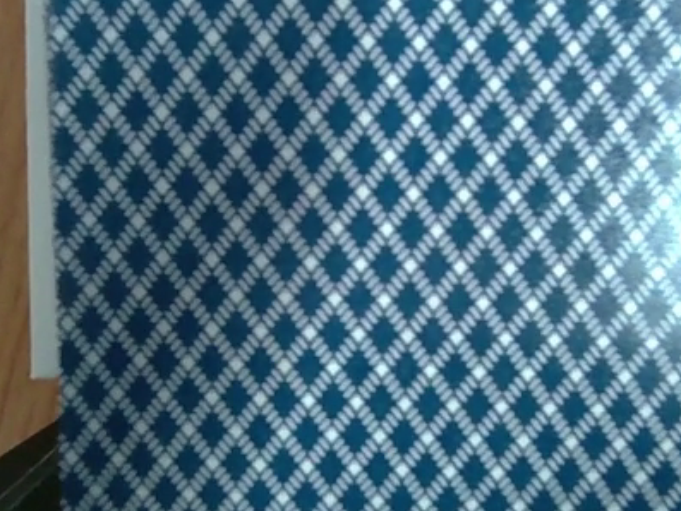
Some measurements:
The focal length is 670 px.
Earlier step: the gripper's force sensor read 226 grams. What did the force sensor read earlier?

226 grams

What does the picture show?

A flat item with a blue and white diamond lattice pattern fills most of the view, with a pale edge and a brown wood-look surface at the left.

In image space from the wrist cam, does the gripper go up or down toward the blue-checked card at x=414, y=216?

Up

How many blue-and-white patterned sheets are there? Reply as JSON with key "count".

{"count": 1}

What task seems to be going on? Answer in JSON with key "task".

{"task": "unclear; possibly viewing or handling a flat patterned item up close"}

